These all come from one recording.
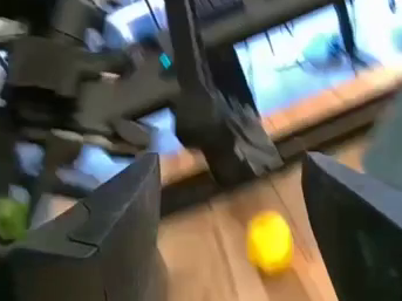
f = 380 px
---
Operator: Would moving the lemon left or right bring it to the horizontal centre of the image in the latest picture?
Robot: Left.
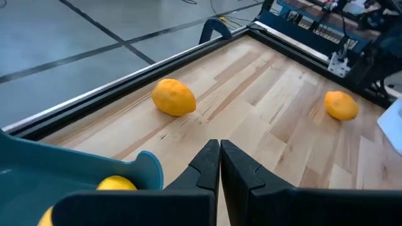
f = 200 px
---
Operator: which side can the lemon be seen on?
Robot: Left.
